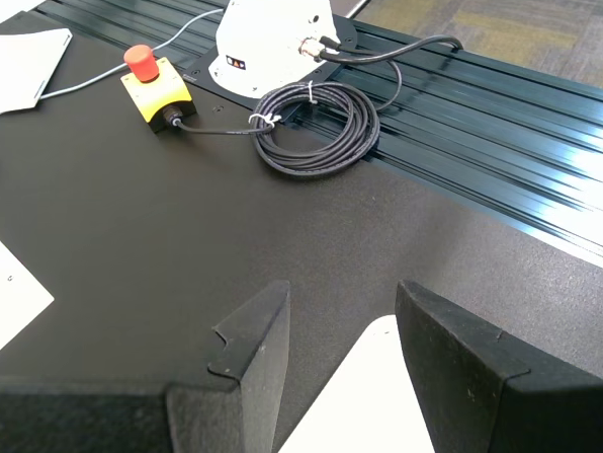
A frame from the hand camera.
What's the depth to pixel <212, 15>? Looks like 74.5 centimeters.
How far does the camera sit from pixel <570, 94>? Somewhere near 49.8 centimeters.
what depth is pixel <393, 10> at Estimated at 205.7 centimeters.
